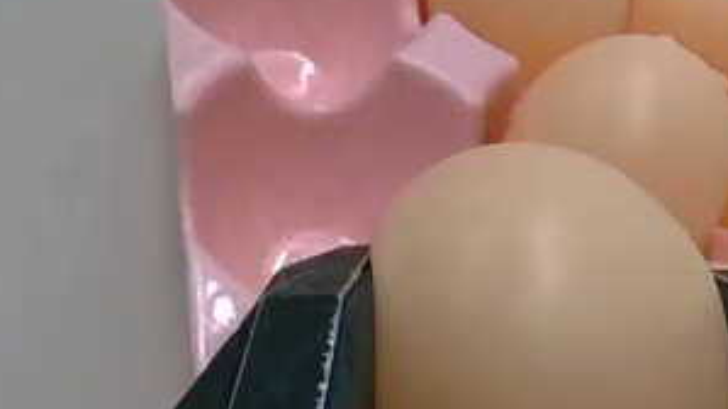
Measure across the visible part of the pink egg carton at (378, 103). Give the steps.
True span ≈ 5.6 cm
Edges: (177, 121), (511, 92)
Span in pixels = √((511 - 177)² + (121 - 92)²) = 335 px
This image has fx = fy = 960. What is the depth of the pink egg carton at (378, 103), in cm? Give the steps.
Depth = focal length × true span / span in pixels = 960 × 5.6 / 335 = 16.0 cm
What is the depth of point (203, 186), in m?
0.148
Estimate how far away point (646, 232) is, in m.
0.090
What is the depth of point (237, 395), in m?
0.069
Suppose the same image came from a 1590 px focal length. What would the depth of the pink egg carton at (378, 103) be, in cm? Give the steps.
Depth = focal length × true span / span in pixels = 1590 × 5.6 / 335 = 26.6 cm
